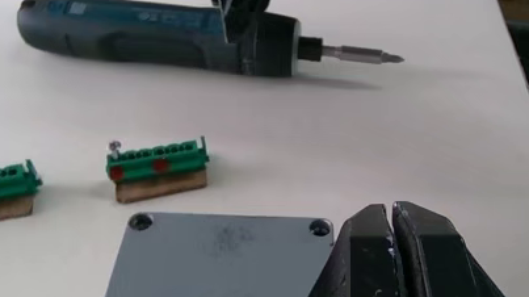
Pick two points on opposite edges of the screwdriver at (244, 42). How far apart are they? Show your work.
True size ≈ 23.6 cm
Edge pixels: (17, 20), (402, 58)
Size in the image = √((402 - 17)² + (58 - 20)²) = 387 px
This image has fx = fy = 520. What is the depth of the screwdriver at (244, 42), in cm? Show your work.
Distance from the camera = focal length · true size / size in the image = 520 · 23.6 / 387 = 31.7 cm
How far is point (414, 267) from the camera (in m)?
0.072
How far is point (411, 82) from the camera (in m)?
0.334
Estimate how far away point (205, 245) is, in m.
0.163
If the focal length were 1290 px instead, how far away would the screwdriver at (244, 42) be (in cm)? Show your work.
Distance from the camera = focal length · true size / size in the image = 1290 · 23.6 / 387 = 78.7 cm
